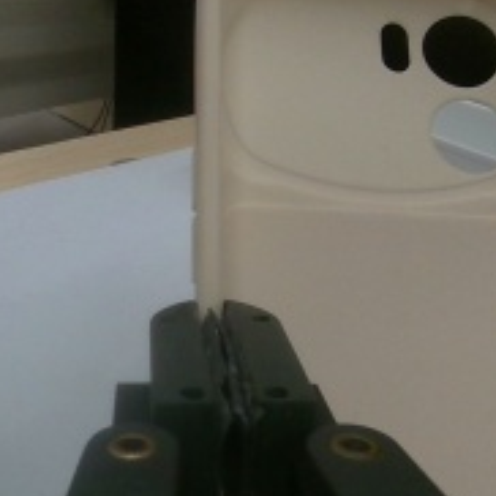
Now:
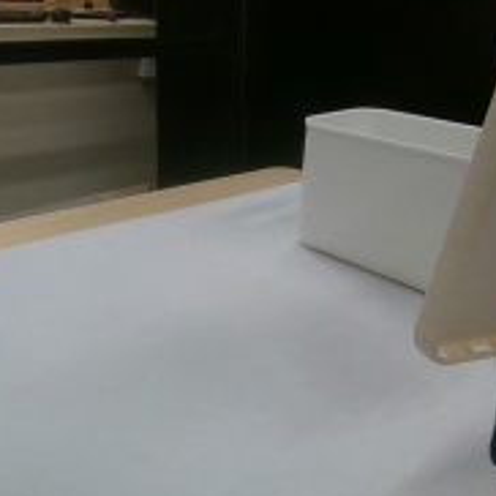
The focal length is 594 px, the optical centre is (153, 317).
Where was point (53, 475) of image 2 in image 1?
[18, 478]
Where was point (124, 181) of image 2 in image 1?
[77, 95]
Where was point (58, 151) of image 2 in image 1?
[7, 59]
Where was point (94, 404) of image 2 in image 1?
[58, 395]
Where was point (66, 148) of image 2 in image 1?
[16, 57]
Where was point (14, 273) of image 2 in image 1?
out of view
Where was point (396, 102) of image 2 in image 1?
hidden
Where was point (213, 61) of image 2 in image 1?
out of view
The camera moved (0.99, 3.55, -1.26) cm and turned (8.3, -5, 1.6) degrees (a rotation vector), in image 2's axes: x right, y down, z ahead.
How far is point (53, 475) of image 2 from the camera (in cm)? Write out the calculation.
Same point in image 1: (18, 478)
Lens distortion: small
Without the rotation = (18, 478) rotated by (-8.3, 5, -1.6) degrees = (72, 575)
Parallax in y = 575 - 475 = 100 px
Pixels from centre = 575 - 317 = 258 px
Depth = (focal length · move down - pixels from centre · move ahead) / parallax = (594 · 3.55 - 258 · (-1.26)) / 100 = (2108.7 - (-325.08)) / 100 = 2433.78 / 100 = 24.3 cm
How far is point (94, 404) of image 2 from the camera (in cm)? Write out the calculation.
Same point in image 1: (58, 395)
Lens distortion: small
Without the rotation = (58, 395) rotated by (-8.3, 5, -1.6) degrees = (112, 486)
Parallax in y = 486 - 404 = 82 px
Pixels from centre = 486 - 317 = 169 px
Depth = (focal length · move down - pixels from centre · move ahead) / parallax = (594 · 3.55 - 169 · (-1.26)) / 82 = (2108.7 - (-212.94)) / 82 = 2321.64 / 82 = 28.3 cm
